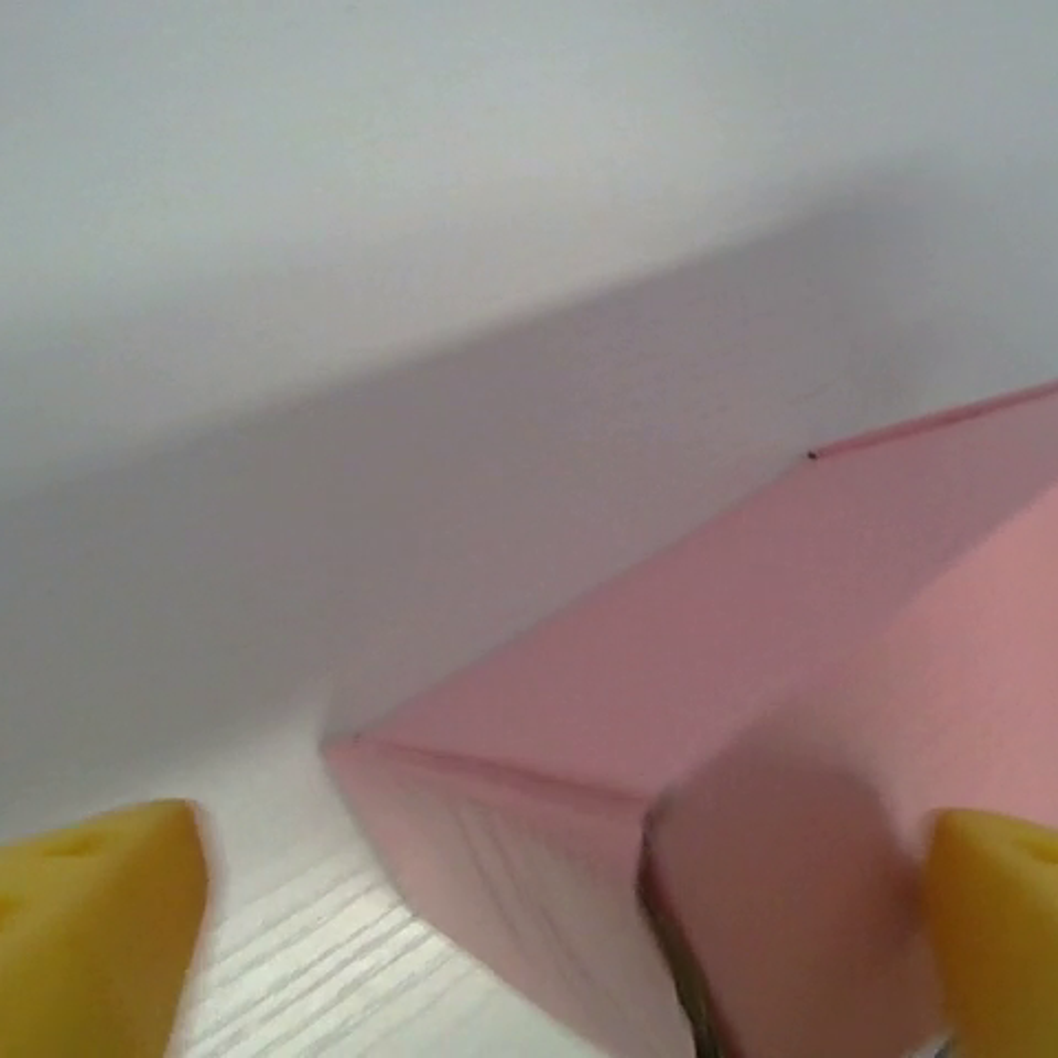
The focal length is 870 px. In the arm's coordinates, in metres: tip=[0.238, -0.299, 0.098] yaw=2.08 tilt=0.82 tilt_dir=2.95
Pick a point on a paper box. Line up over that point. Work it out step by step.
Paper box: pixel (657, 805)
Spot straight below the gripper: (583, 849)
Error right in the picture ≈ -0.002 m
Error up in the picture ≈ 0.007 m
Picture right, in the arm's axes = (cos(yaw), sin(yaw)) = (cos(2.08), sin(2.08)) = (-0.487, 0.873)
Picture up, in the arm's axes = (-sin(yaw), cos(yaw)) = (-0.873, -0.487)
Move = error right × picture right + error up × picture up = -0.002 × (-0.487, 0.873) + 0.007 × (-0.873, -0.487) = (-0.005, -0.005) m
New position = tip + move = (0.238, -0.299) + (-0.005, -0.005) = (0.233, -0.304) m
Length of the move = √((-0.005)² + (-0.005)²) = 0.007 m
Lined up before the move (within 0.02 m)? 0.007 < 0.02, so yes
